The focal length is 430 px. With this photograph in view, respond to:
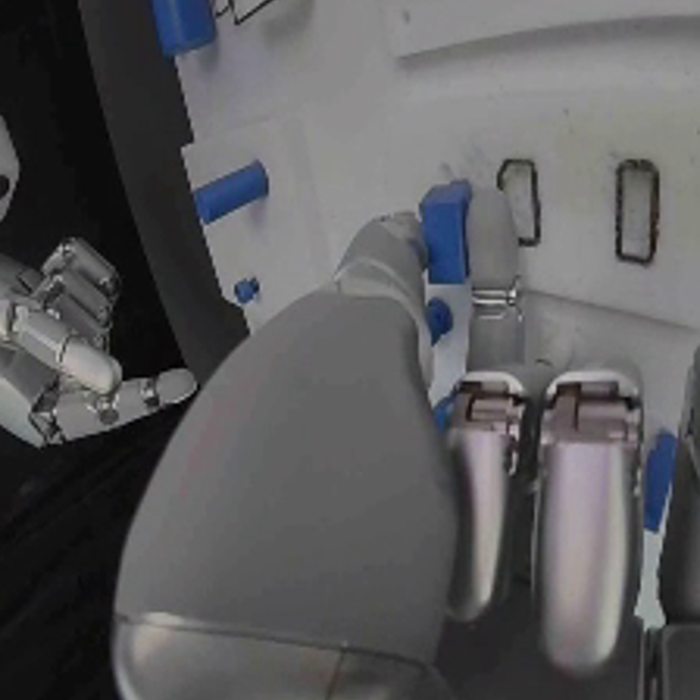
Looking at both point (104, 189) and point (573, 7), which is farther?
point (104, 189)

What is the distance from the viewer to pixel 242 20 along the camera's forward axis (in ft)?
0.545

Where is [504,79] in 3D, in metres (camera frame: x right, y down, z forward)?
(0.046, -0.068, 0.115)

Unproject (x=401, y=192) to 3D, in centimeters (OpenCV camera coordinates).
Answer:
(1.9, -4.9, 15.7)

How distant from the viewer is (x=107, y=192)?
827 mm

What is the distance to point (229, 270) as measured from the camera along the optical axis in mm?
298

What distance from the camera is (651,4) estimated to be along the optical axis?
0.070 m

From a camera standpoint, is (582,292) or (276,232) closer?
(582,292)

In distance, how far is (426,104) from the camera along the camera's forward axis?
0.133m

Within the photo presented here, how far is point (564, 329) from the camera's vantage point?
137 millimetres

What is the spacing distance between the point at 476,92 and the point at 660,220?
0.067m

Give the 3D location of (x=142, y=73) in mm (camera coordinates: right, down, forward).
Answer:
(-208, -208, 355)

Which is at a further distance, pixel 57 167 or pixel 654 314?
pixel 57 167

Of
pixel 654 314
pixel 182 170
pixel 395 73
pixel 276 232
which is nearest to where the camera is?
pixel 654 314

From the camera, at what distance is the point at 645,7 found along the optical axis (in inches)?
2.80

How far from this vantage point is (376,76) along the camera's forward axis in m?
0.151

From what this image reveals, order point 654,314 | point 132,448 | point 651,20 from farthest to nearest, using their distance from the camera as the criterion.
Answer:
point 132,448, point 654,314, point 651,20

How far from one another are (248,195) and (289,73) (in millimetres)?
53

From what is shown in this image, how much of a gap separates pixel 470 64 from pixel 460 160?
26 millimetres

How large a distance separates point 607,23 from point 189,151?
26.8 cm

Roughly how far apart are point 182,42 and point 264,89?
0.057 metres

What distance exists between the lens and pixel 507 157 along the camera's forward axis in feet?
0.387
